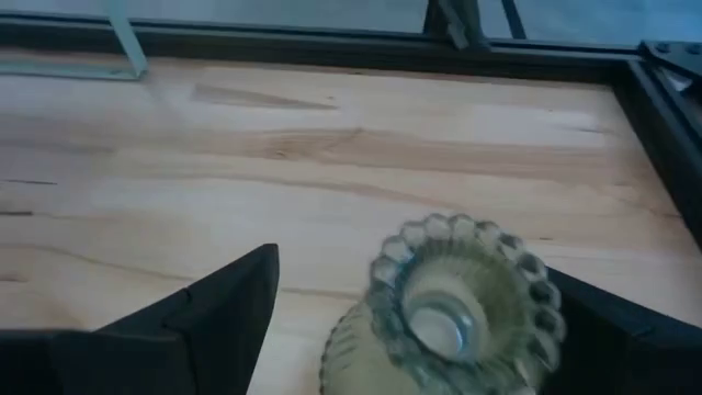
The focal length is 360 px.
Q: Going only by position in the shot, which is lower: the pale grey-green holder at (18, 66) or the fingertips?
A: In the shot, the fingertips appear lower than the pale grey-green holder at (18, 66).
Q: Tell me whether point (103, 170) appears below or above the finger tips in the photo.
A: In the photo, point (103, 170) is above the finger tips.
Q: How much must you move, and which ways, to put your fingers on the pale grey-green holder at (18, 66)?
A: 26.0 cm to the left, 5.6 cm up and 18.8 cm forward in the gripper frame.
